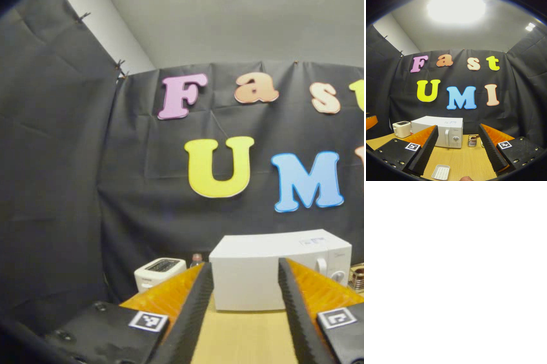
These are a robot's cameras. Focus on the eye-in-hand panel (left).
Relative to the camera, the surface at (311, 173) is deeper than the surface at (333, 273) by 0.433 metres.
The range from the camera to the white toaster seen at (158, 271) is 0.682 metres.
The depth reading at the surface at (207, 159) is 1.035 metres.
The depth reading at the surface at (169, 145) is 1.118 metres.
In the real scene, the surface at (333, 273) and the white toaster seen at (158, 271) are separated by 0.589 metres, point to point.
